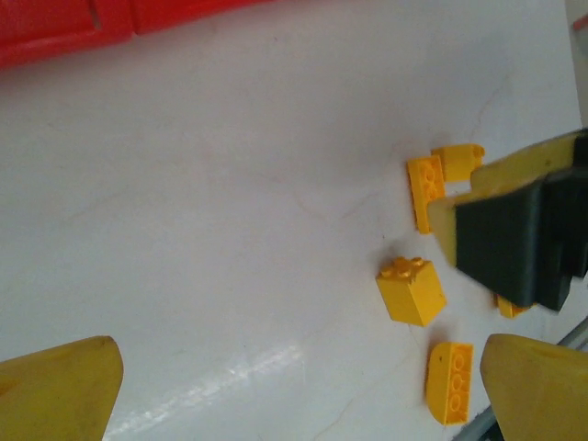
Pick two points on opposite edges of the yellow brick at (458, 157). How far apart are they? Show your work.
Physical size ≈ 3.0 cm
Edges: (457, 145), (461, 180)
Apparent size = √((461 − 457)² + (180 − 145)²) = 35 px
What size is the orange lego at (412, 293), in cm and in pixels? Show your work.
Physical size ≈ 5.2 cm
Edges: (398, 258), (425, 325)
Apparent size = √((425 − 398)² + (325 − 258)²) = 72 px
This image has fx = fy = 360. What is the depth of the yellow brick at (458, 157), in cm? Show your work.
Depth = focal length × physical size / apparent size = 360 × 3.0 / 35 = 30.9 cm
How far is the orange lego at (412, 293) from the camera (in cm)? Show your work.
Depth = focal length × physical size / apparent size = 360 × 5.2 / 72 = 26.0 cm
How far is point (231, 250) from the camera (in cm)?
21.6
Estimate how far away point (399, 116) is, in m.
0.304
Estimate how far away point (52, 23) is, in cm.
14.2
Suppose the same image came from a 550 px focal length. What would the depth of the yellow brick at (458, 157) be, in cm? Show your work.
Depth = focal length × physical size / apparent size = 550 × 3.0 / 35 = 47.1 cm
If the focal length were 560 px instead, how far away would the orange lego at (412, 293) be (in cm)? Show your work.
Depth = focal length × physical size / apparent size = 560 × 5.2 / 72 = 40.4 cm
